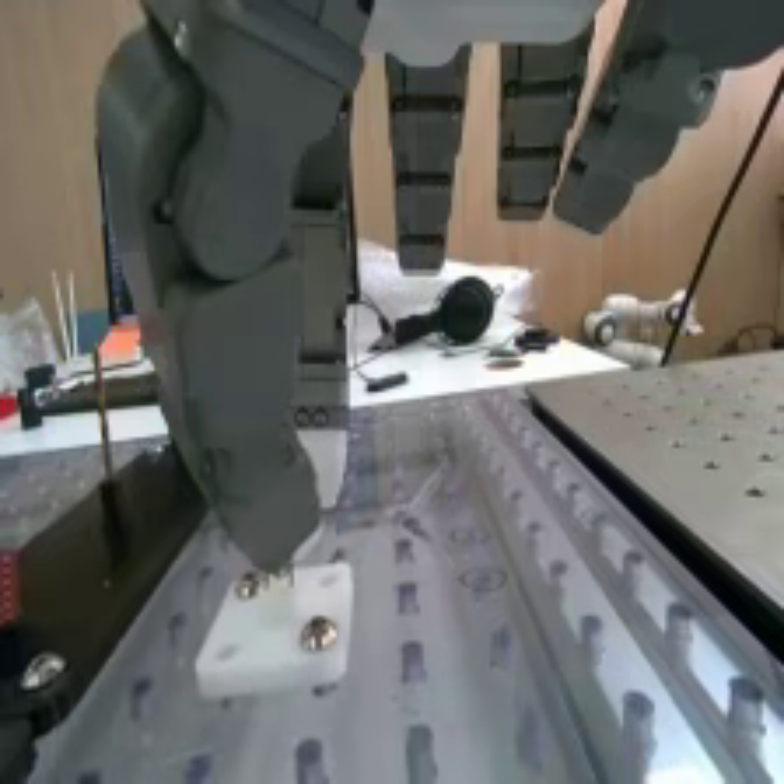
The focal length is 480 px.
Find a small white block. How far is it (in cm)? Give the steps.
Location: (271, 652)
Edge pixels: (206, 639), (349, 622)
Size in the image = √((349 - 206)² + (639 - 622)²) = 144 px
Real size ≈ 4.0 cm
Distance = focal length · real size / size in the image = 480 · 4.0 / 144 = 13.3 cm
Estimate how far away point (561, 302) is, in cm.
254.9
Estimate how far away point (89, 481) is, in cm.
28.8
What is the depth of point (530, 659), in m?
0.125
